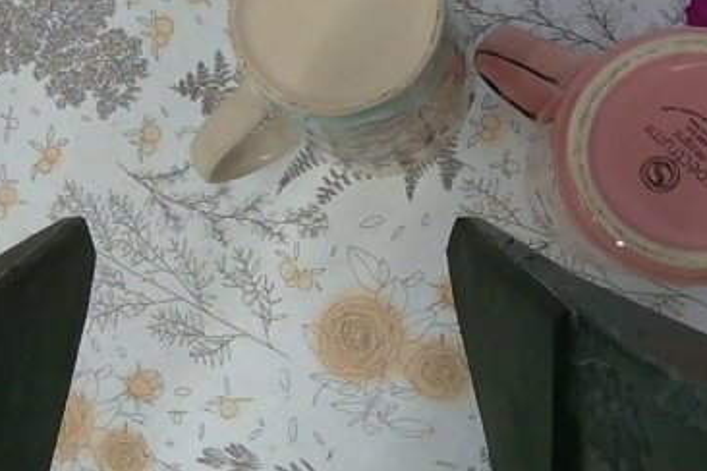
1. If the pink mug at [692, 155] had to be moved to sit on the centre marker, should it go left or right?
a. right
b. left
b
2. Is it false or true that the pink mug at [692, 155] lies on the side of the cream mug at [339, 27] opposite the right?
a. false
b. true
a
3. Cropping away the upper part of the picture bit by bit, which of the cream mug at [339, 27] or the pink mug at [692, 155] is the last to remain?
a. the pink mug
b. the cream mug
a
